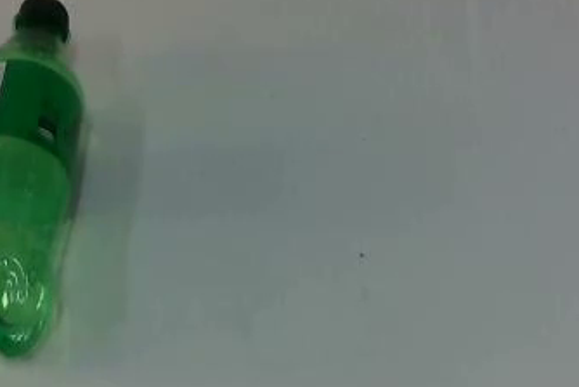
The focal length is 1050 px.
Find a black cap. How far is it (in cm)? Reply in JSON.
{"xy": [42, 14], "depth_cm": 59.9}
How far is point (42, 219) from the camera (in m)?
0.50
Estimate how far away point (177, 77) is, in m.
0.63
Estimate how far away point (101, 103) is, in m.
0.61
